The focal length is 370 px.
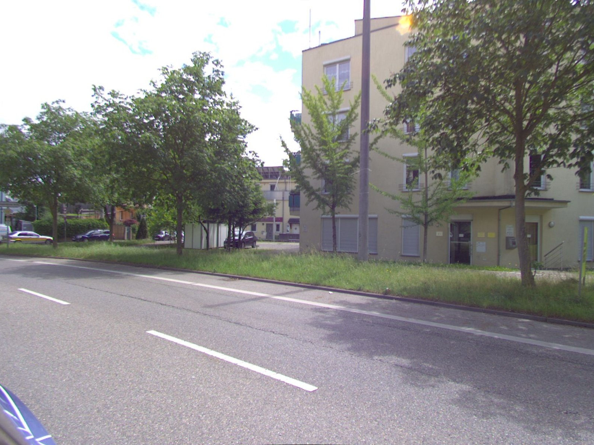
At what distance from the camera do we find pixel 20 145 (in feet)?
69.4

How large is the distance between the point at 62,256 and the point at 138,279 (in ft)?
37.4

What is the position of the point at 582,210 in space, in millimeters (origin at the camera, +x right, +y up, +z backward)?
(13541, 548, -17165)

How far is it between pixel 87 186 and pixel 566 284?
74.5ft

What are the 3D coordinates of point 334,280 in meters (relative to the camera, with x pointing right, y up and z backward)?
(1.01, -1.52, -9.97)

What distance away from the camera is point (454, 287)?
8365mm

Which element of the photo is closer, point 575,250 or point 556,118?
point 556,118

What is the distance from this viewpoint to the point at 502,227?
16.5 m

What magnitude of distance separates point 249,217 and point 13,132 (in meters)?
13.8

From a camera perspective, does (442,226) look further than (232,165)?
Yes

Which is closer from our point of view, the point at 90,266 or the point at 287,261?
the point at 287,261

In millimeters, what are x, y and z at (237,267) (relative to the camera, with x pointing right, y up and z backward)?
(-2035, -1521, -12843)

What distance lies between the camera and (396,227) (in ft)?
62.9

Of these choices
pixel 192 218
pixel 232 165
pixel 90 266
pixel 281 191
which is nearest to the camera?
pixel 232 165

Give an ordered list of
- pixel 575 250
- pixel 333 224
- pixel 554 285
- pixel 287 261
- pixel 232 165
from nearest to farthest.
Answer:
pixel 554 285 < pixel 287 261 < pixel 232 165 < pixel 575 250 < pixel 333 224

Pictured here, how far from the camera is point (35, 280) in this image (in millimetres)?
10717

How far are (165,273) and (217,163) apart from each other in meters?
4.62

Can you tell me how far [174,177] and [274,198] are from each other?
3658 cm

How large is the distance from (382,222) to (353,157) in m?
3.94

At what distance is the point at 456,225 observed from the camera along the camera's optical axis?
17.7 m

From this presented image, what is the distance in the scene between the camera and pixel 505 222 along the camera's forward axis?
54.2 feet

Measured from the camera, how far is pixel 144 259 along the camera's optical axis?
638 inches

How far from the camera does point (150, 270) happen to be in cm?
1430
